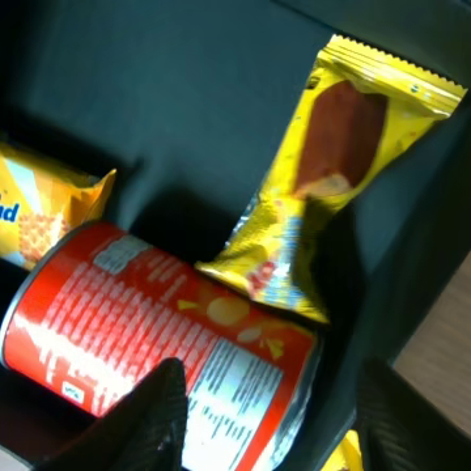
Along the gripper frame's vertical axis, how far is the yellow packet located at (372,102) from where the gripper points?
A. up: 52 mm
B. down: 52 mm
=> A. up: 52 mm
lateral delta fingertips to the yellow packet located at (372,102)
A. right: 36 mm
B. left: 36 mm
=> A. right: 36 mm
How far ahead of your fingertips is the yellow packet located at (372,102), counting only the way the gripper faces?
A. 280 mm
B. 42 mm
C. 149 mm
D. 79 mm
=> D. 79 mm
